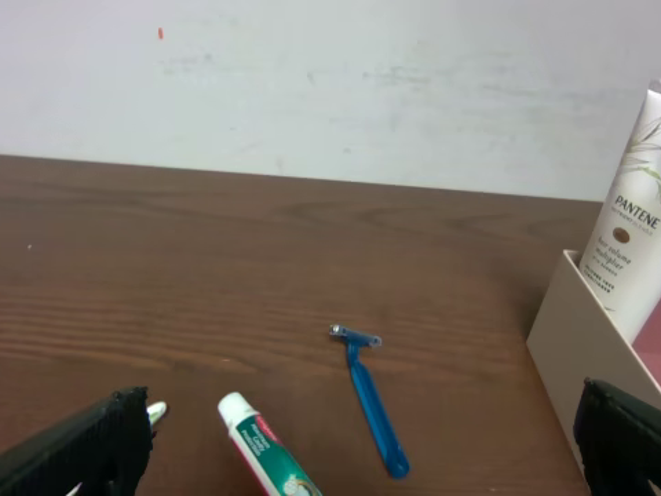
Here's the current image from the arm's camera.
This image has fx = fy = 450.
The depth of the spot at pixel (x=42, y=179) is 56.1 centimeters.
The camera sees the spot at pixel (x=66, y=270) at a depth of 41.1 centimeters.
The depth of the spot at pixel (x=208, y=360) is 33.0 centimeters.
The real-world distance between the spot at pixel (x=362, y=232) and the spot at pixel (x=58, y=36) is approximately 42.3 centimeters.
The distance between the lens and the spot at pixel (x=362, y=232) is 50.5 centimeters.
